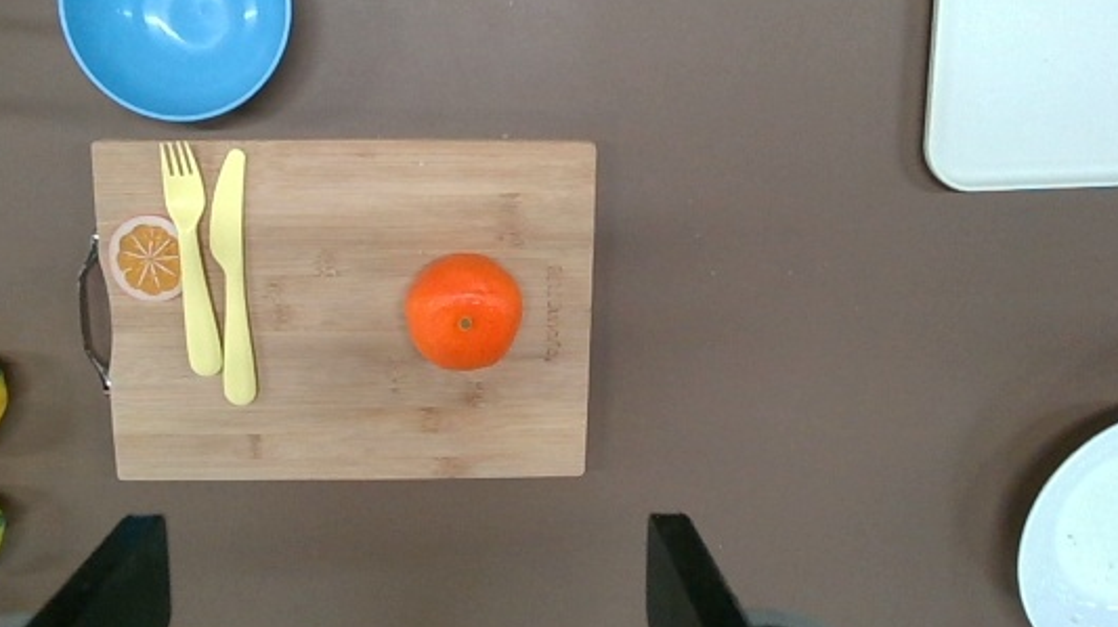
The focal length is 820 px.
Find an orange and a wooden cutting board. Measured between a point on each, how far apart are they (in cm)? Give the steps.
Orange: at (462, 309), depth ≈ 48.7 cm
Wooden cutting board: at (345, 217), depth ≈ 53.3 cm
Offset in the image plane ≈ 9.5 cm
Depth offset = 53.3 - 48.7 = 4.6 cm
Total distance = sqrt(offset in the image plane^2 + depth offset^2) = sqrt(9.5^2 + 4.6^2) = 10.6 cm
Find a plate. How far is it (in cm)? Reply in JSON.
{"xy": [1072, 546], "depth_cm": 59.8}
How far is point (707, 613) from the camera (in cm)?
11.5
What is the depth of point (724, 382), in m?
0.578
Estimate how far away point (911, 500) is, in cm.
60.0
